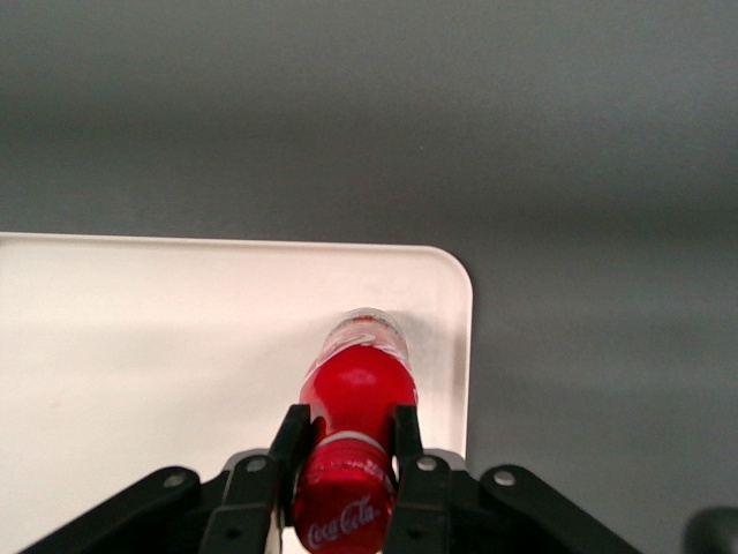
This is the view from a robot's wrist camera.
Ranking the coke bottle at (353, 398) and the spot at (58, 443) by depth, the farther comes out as the spot at (58, 443).
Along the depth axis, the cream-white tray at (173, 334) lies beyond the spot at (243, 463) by 20.6 centimetres.
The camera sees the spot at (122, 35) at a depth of 31.5 centimetres.
